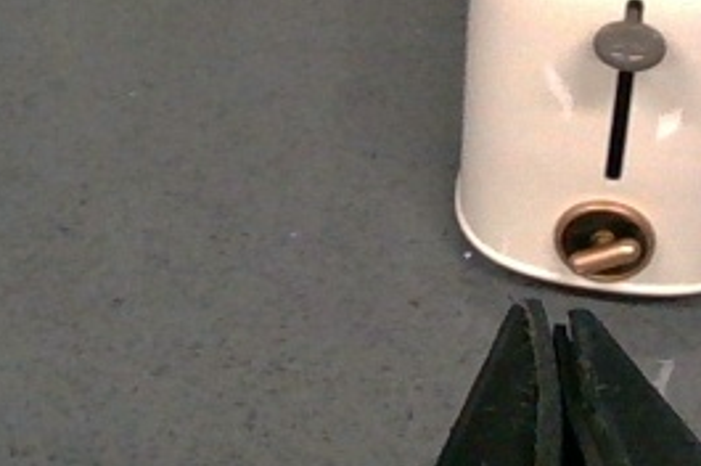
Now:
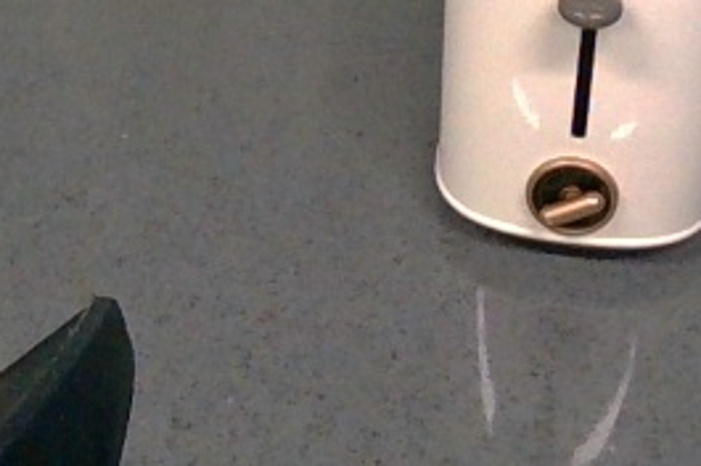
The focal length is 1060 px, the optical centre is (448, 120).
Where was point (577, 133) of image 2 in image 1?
[612, 176]
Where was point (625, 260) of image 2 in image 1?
[661, 306]
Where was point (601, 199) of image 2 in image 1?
[636, 247]
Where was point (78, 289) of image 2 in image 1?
[71, 335]
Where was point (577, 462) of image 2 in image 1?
out of view
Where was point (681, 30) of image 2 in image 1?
out of view
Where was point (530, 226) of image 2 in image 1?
[558, 270]
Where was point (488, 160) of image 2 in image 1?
[514, 200]
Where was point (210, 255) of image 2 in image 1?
[213, 295]
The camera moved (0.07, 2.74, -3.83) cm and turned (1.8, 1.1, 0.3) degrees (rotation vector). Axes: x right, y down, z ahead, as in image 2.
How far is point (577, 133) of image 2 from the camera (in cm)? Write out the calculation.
Match in image 1: (612, 176)
Lens distortion: small
Corrected for the turn = (612, 176) rotated by (-1.8, -1.1, -0.3) degrees = (592, 208)
Disparity in y = 208 - 133 = 75 px
Pixels from centre = 208 - 120 = 88 px
Depth = (focal length * move down - pixels from centre * move ahead) / disparity = (1060 * 2.74 - 88 * (-3.83)) / 75 = (2904.4 - (-337.04)) / 75 = 3241.44 / 75 = 43.2 cm
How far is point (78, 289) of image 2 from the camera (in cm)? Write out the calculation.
Match in image 1: (71, 335)
Lens distortion: small
Corrected for the turn = (71, 335) rotated by (-1.8, -1.1, -0.3) degrees = (46, 374)
Disparity in y = 374 - 289 = 85 px
Pixels from centre = 374 - 120 = 254 px
Depth = (focal length * move down - pixels from centre * move ahead) / disparity = (1060 * 2.74 - 254 * (-3.83)) / 85 = (2904.4 - (-972.82)) / 85 = 3877.22 / 85 = 45.6 cm
